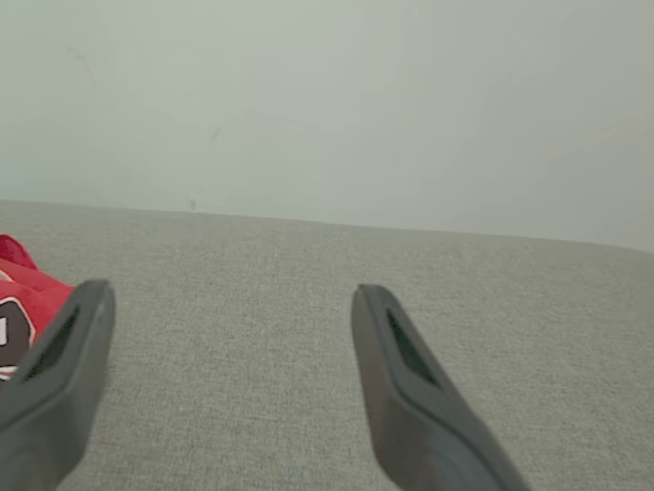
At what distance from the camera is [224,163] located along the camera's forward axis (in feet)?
2.344

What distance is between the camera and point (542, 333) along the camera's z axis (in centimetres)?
36.4

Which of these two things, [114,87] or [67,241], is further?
[114,87]

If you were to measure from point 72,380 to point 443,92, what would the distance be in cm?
66.2

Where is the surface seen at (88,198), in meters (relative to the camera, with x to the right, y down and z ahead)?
(-0.294, -0.057, 0.716)

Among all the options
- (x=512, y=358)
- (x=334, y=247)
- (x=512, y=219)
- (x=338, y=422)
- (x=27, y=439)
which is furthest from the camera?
(x=512, y=219)

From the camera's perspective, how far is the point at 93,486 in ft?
0.723

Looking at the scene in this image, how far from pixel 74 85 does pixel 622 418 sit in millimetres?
612

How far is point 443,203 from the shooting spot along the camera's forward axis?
75.7 cm

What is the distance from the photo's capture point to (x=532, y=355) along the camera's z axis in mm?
340

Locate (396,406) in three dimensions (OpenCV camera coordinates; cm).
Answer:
(0.9, 2.2, 8.5)

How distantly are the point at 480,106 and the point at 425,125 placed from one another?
0.062 meters

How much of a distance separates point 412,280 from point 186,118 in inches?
15.63

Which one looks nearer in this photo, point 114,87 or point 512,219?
point 114,87

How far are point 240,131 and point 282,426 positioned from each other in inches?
19.31

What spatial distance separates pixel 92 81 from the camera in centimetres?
65.7

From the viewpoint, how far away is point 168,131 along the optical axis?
69.2cm

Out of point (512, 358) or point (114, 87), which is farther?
point (114, 87)

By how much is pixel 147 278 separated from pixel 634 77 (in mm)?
604

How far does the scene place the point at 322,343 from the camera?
317 mm

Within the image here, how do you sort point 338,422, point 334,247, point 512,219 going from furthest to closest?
point 512,219, point 334,247, point 338,422

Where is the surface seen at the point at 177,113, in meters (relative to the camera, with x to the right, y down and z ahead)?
(-0.174, -0.154, 0.683)

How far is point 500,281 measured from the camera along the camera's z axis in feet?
1.362
